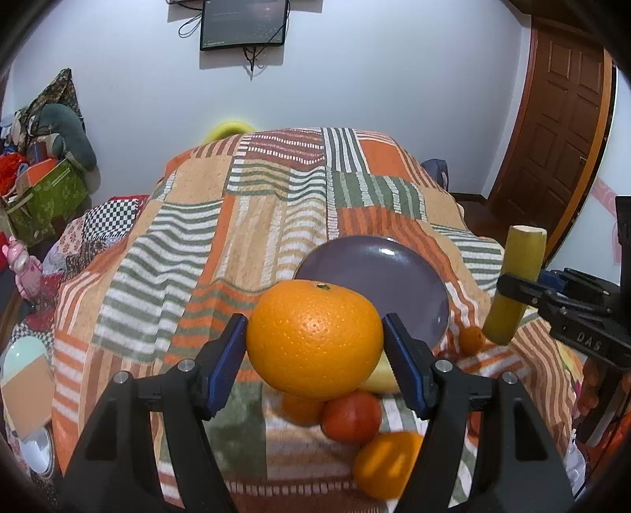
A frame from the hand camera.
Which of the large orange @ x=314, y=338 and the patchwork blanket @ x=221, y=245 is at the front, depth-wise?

the large orange

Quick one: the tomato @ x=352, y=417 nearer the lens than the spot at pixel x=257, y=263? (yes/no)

yes

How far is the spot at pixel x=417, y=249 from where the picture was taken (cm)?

36.5 centimeters

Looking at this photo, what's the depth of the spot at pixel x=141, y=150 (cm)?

98.2 centimeters

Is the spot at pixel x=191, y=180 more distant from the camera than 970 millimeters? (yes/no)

no

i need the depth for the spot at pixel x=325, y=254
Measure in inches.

12.6 inches

